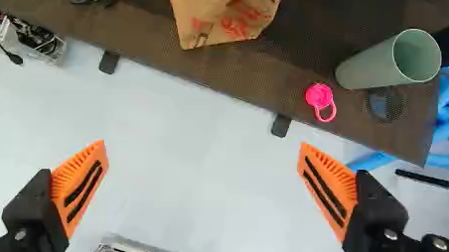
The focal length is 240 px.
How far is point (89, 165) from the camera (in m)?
0.149
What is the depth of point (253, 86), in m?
0.529
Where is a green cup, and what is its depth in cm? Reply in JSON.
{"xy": [404, 59], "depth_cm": 44.0}
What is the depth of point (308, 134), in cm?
118.5
